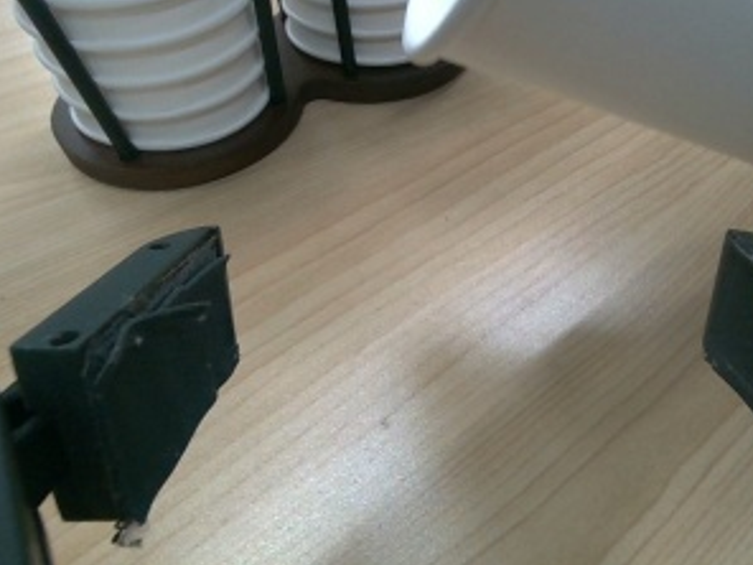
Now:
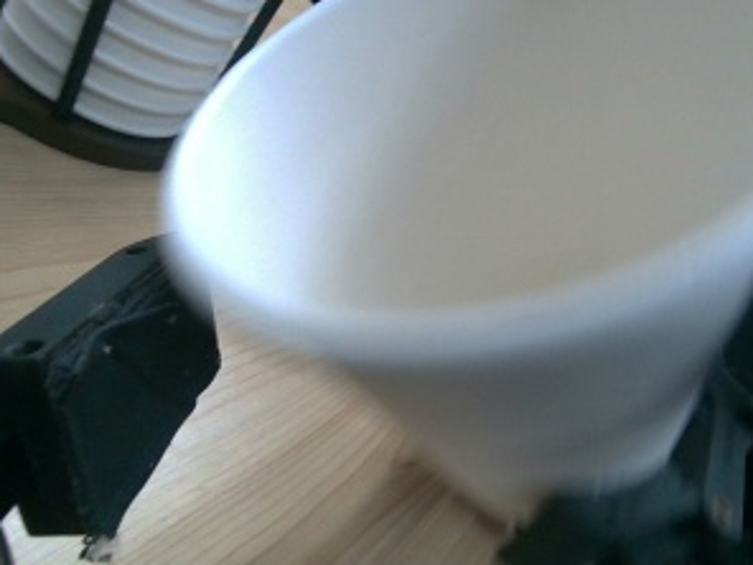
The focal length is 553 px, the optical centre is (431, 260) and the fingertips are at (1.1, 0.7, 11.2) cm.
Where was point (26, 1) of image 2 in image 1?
out of view
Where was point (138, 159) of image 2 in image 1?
[419, 83]
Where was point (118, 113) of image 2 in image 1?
[387, 48]
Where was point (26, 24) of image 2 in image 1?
[298, 7]
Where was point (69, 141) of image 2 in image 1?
[365, 91]
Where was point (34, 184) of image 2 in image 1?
[351, 138]
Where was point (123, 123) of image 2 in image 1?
[394, 55]
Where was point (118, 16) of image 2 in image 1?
out of view
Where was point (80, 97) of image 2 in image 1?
[355, 49]
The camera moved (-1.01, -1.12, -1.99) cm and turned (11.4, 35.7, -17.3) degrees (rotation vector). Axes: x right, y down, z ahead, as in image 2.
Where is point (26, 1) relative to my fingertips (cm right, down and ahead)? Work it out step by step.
In image 1: out of view, so can't triangulate
Depth by eye ≈ 21.4 cm
Right of the camera ≈ -15.9 cm
Down from the camera ≈ -10.2 cm
From the fingertips = (right, down, depth) - fingertips = (-15.9, -10.2, 21.4) - (1.1, 0.7, 11.2) = (-17.0, -10.9, 10.2) cm
Between the fingers? no
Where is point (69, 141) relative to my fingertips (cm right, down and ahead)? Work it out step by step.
In image 1: (365, 91)
Lens distortion: small
Corrected for the turn = (365, 91) rotated by (-11.4, -35.7, 17.3) degrees = (6, 101)
Parallax in x = 6 - 69 = -63 px
Pixels from centre = 6 - 431 = -425 px
Depth = (focal length * move right - pixels from centre * move ahead) / parallax = (553 * (-1.01) - (-425) * (-1.99)) / (-63) = (-558.53 - 845.75) / (-63) = -1404.28 / (-63) = 22.3 cm
Right of the camera ≈ -14.8 cm
Down from the camera ≈ -4.9 cm
From the fingertips = (right, down, depth) - fingertips = (-14.8, -4.9, 22.3) - (1.1, 0.7, 11.2) = (-15.9, -5.6, 11.1) cm
Between the fingers? no
